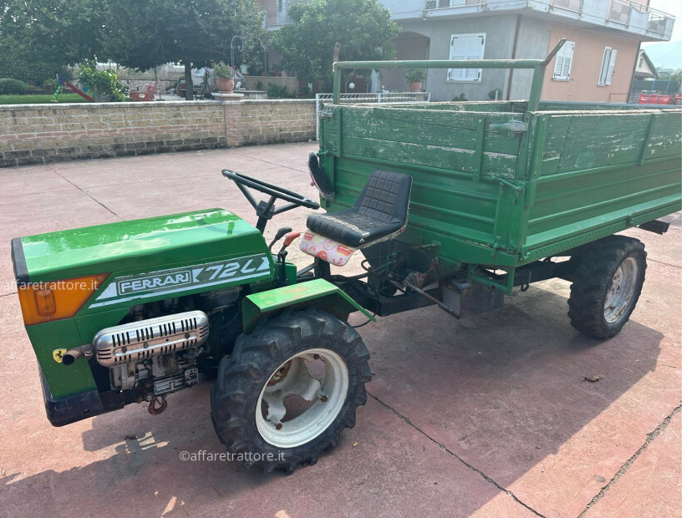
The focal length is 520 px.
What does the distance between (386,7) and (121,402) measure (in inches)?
888

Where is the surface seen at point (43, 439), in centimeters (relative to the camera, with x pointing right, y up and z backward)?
(-167, -100, -284)

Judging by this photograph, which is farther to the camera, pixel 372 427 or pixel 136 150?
pixel 136 150

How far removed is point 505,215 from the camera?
2951 millimetres

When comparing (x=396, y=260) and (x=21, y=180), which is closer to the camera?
(x=396, y=260)

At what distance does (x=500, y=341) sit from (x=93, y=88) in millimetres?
13211

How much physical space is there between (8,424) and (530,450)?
2950 mm

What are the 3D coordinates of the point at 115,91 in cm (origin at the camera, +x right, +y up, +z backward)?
(-605, 441, -1359)

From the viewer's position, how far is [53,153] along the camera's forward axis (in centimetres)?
1070

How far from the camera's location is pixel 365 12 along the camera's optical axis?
63.2 feet

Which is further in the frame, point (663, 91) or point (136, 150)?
point (663, 91)

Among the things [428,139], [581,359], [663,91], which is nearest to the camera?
[428,139]

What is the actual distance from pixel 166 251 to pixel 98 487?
122 cm

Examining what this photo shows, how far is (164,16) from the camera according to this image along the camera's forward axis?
1748 cm

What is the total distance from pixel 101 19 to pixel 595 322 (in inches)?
793

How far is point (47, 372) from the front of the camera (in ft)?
7.57

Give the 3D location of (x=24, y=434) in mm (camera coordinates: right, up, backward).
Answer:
(-1796, -980, -2883)

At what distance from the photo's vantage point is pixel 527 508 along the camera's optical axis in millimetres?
2493

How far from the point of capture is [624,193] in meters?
3.80

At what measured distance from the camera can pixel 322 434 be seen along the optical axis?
2.77 meters

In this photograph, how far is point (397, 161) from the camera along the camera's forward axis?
11.4 feet

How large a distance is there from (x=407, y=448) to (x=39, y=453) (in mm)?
1973

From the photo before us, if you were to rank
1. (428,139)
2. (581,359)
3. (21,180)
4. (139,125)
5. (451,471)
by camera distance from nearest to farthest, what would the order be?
(451,471)
(428,139)
(581,359)
(21,180)
(139,125)
